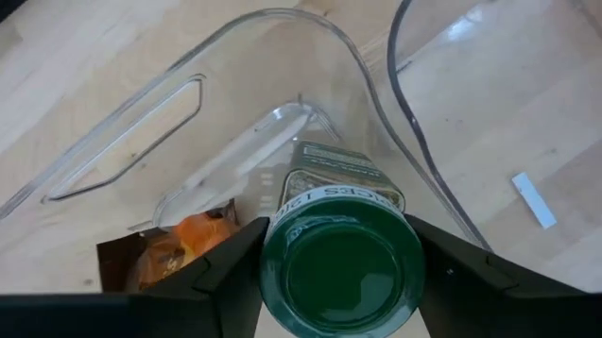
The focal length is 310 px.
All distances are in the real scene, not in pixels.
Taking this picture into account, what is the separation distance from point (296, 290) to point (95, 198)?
7.74 inches

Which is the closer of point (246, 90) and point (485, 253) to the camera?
point (485, 253)

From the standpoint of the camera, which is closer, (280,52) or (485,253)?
(485,253)

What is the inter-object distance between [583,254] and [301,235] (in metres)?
0.229

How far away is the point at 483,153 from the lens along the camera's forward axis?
0.198 m

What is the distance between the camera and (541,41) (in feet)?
0.628

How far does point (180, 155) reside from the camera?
0.682 ft

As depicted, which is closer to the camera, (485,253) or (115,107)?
(485,253)

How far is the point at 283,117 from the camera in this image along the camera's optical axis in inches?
7.99

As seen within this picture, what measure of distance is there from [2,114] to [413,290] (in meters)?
0.278

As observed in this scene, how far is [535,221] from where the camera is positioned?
20.0 cm

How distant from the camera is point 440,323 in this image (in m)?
0.078

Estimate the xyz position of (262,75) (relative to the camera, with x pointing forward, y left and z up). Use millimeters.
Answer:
(201, 25, 62)

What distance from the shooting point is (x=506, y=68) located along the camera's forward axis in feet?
0.635

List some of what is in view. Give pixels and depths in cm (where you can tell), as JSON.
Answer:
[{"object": "green lid", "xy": [343, 268], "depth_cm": 7.6}, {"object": "orange snack packet", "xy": [178, 245]}]

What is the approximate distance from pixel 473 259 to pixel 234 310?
2.21 inches

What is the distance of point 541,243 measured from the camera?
201 millimetres

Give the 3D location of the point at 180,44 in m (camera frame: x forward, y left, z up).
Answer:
(0.202, 0.080, 0.082)
